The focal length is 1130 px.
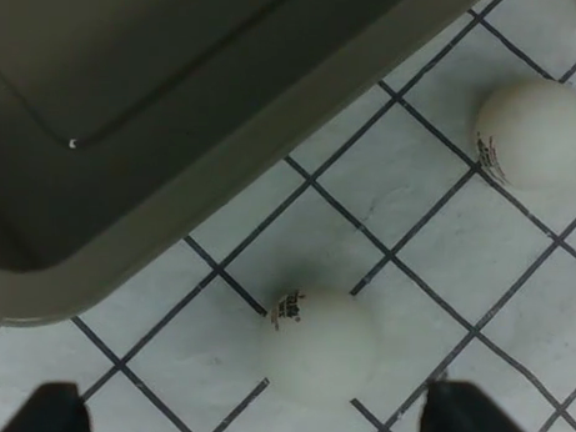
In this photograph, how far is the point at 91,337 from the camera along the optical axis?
0.385 m

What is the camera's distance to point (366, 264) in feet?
1.325

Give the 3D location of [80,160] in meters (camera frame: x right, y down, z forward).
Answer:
(-0.075, -0.020, 0.402)

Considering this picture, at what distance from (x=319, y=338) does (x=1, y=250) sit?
10.5 centimetres

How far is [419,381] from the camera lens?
393 mm

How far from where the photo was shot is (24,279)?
0.982 ft

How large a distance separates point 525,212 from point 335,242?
71mm

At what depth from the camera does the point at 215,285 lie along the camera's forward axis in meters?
0.395

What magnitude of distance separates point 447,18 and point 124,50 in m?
0.135

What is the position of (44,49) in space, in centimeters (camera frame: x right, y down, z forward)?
(-9.1, -6.2, 41.4)

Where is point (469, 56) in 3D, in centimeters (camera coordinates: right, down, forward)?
(6.9, -6.1, 43.3)

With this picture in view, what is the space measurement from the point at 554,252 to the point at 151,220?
6.69 inches

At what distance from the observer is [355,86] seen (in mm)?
326

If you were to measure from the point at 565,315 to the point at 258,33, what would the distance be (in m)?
0.152

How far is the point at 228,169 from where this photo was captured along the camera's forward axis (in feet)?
1.036

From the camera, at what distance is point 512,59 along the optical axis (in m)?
0.435

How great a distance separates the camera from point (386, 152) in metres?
0.418
